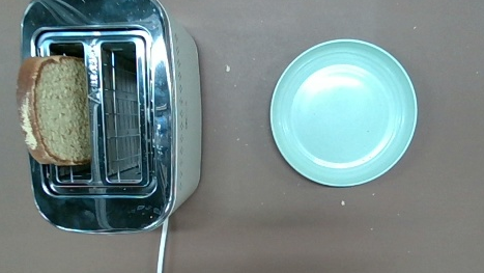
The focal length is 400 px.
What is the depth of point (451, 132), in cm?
56.8
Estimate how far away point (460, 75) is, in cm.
55.7
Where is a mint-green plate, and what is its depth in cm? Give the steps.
Position in the image: (343, 105)
Opposite edges: (344, 39), (344, 186)
Apparent size = 186 - 39 = 147 px
True size: about 19.9 cm
Depth = focal length * true size / apparent size = 400 * 19.9 / 147 = 54.1 cm
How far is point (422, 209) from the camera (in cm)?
58.4
